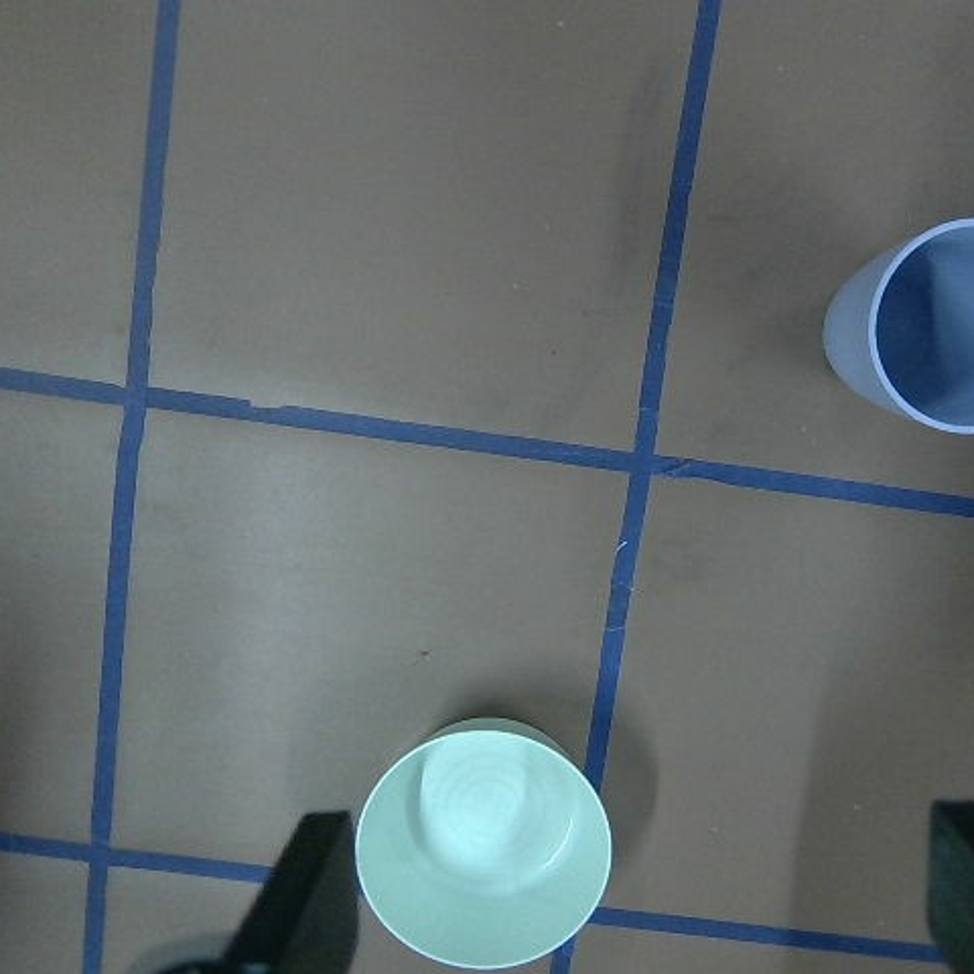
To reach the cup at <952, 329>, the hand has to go right.
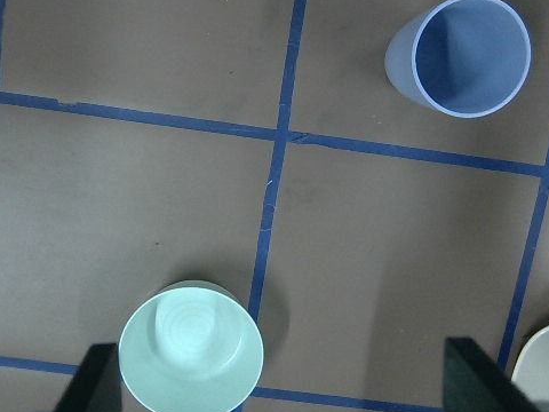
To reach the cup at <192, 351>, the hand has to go left.
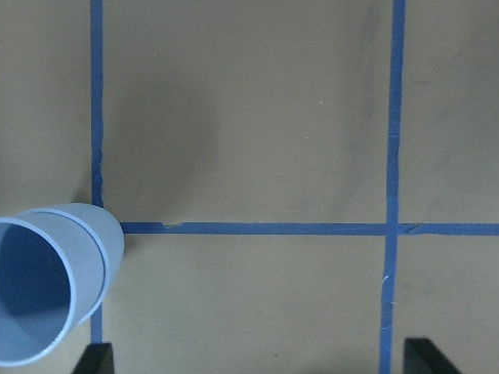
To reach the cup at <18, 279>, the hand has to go left.
